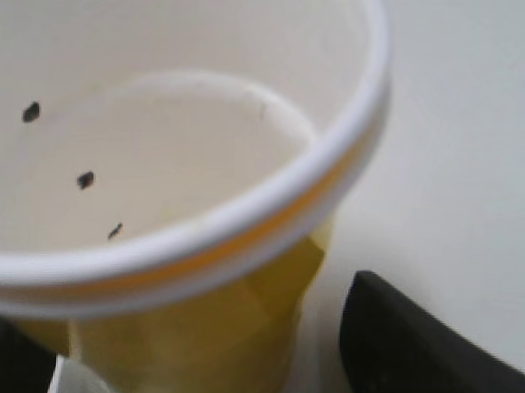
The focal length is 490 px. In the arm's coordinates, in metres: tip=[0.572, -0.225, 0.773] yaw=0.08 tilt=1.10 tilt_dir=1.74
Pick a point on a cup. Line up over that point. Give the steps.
Cup: at (35, 165)
Spot straight below the gripper: (202, 324)
Offset right in the image ~ -0.024 m
Offset up in the image ~ 0.011 m
Image right, in the arm's axes = (cos(yaw), sin(yaw)) = (cos(0.08), sin(0.08)) = (0.997, 0.080)
Image up, in the arm's axes = (-sin(yaw), cos(yaw)) = (-0.080, 0.997)
Move = offset right * image right + offset up * image up = -0.024 * (0.997, 0.080) + 0.011 * (-0.080, 0.997) = (-0.025, 0.009) m
Target = tip + move = (0.572, -0.225) + (-0.025, 0.009) = (0.547, -0.216) m
Length of the move = sqrt((-0.025)**2 + 0.009**2) = 0.027 m
Lined up already (within 0.02 m)? 0.027 >= 0.02, so no
